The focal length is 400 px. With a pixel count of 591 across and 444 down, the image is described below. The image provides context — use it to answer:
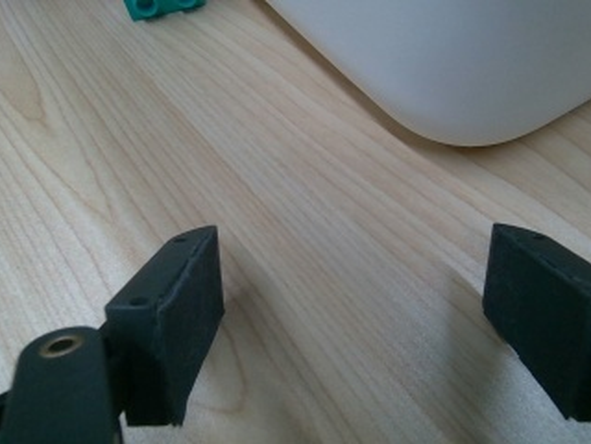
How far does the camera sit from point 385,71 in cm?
11.6

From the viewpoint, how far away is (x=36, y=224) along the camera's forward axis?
0.123m

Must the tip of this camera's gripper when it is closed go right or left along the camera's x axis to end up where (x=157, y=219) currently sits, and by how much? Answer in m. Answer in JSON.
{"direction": "left", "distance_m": 0.056}

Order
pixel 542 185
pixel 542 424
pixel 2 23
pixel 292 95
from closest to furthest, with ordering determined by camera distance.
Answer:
pixel 542 424, pixel 542 185, pixel 292 95, pixel 2 23

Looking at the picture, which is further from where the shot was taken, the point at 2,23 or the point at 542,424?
the point at 2,23

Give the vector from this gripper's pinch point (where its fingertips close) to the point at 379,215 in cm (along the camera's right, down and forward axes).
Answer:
(1.0, -0.8, 0.7)

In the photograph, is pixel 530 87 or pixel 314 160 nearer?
pixel 530 87

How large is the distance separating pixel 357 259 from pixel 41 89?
0.132 meters

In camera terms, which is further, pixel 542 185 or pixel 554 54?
pixel 542 185

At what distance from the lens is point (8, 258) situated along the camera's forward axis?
11.8cm

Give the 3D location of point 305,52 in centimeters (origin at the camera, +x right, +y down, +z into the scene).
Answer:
(0.4, -6.6, 15.7)

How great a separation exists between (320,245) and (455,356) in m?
0.045

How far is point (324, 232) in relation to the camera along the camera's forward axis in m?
0.116

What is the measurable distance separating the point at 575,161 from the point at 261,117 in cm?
10.5

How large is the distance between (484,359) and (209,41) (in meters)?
0.150

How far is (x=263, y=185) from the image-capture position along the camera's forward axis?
0.126 metres

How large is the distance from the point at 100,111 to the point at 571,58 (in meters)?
0.149

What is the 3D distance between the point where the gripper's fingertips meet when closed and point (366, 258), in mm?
6

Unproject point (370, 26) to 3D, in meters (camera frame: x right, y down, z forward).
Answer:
(0.021, -0.055, 0.112)

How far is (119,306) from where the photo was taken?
0.062 metres

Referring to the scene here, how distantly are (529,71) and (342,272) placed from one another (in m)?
0.073

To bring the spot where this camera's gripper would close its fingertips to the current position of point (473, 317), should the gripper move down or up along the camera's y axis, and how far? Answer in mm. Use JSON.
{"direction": "down", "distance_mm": 18}

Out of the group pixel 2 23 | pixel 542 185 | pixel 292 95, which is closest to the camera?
pixel 542 185

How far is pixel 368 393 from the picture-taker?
9.4 cm

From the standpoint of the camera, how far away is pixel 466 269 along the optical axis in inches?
4.27

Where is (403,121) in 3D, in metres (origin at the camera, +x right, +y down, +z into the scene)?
(0.034, -0.031, 0.123)

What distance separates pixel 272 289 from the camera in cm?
10.9
